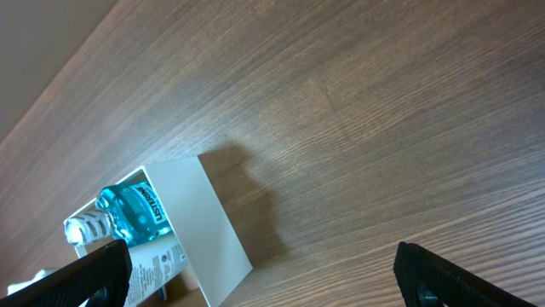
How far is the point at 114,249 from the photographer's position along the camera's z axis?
0.09 metres

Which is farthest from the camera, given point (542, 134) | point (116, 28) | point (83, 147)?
point (83, 147)

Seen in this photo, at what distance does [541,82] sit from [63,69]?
2.294 ft

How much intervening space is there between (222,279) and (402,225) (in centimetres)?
22.3

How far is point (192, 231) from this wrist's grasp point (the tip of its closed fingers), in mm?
263

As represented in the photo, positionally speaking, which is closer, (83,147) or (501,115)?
(501,115)

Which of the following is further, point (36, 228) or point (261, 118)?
point (36, 228)

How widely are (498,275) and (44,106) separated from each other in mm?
769

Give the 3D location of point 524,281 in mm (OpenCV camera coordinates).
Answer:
(257, 131, 278)

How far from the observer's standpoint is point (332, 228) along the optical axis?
0.35 meters

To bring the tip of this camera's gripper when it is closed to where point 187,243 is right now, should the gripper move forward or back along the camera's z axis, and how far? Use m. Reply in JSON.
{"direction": "forward", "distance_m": 0.225}

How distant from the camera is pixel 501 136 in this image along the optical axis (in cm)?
27.3

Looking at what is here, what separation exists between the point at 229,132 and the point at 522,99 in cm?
32.7

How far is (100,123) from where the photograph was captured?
49.0 centimetres

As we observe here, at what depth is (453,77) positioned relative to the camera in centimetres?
28.4

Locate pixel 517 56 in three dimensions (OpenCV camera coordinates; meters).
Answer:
(0.238, -0.092, 0.263)

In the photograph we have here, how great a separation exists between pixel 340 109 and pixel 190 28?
248 mm

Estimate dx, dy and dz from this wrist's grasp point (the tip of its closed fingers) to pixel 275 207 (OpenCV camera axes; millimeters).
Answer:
(8, 40, 280)

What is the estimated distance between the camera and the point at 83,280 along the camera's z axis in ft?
0.23

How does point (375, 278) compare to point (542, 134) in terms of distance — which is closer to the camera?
point (542, 134)

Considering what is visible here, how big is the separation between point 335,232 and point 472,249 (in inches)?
5.67

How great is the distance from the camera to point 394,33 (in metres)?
0.30

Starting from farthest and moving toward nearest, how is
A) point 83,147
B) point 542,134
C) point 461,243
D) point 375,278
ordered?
point 83,147, point 375,278, point 461,243, point 542,134

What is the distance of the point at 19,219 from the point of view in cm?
61.8

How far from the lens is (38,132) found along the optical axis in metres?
0.56

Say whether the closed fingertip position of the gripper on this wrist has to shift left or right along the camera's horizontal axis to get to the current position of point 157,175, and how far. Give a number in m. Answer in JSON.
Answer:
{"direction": "left", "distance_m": 0.135}

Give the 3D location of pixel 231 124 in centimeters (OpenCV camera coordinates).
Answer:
(-5.5, -4.0, 38.9)
